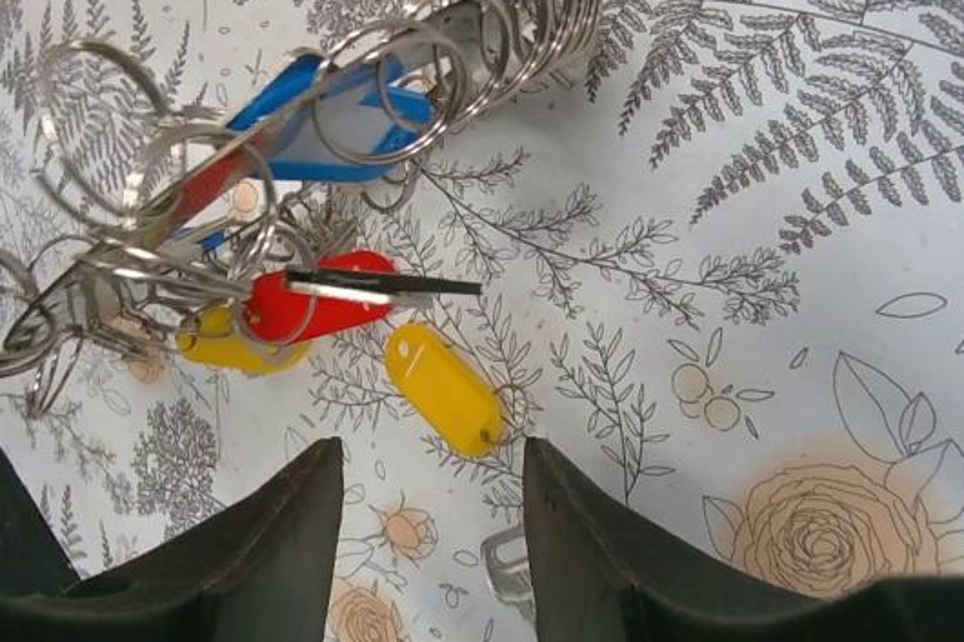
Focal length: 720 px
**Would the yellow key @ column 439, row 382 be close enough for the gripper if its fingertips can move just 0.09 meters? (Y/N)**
Y

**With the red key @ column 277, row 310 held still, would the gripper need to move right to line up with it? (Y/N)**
N

